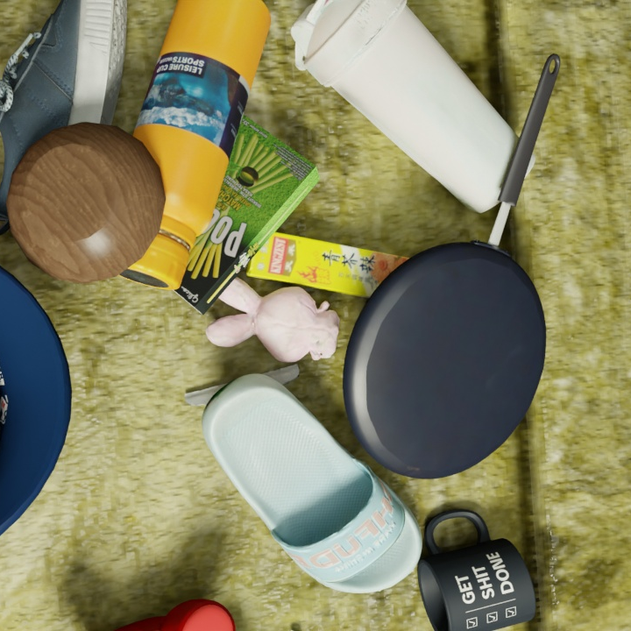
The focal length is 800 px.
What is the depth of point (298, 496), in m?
0.61
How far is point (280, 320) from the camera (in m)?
0.65
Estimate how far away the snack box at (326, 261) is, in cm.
68.7
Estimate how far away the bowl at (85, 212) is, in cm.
56.0
